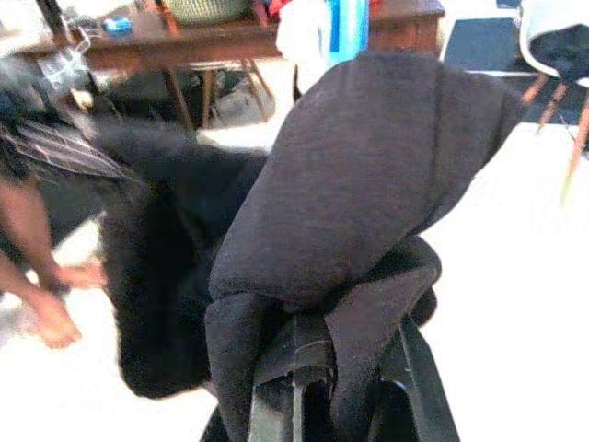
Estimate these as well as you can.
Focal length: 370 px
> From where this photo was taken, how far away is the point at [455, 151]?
Approx. 76 mm.
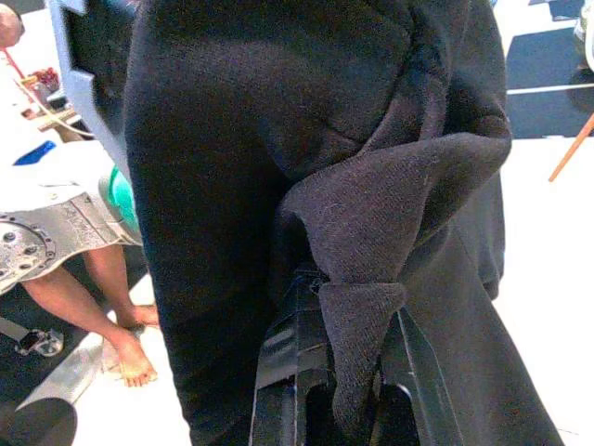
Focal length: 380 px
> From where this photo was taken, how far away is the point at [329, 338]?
Approx. 68 mm.
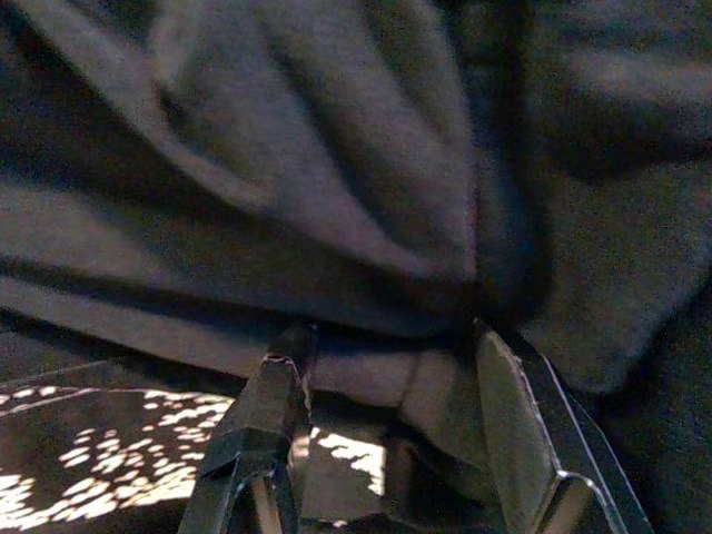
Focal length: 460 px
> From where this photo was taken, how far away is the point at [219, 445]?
Approx. 71 mm.
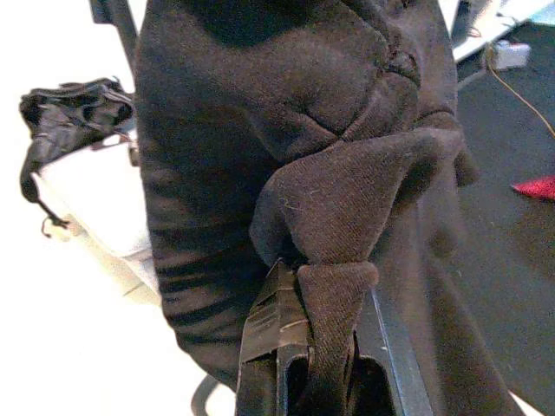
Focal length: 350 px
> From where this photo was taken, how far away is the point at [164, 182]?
Approx. 118 mm.
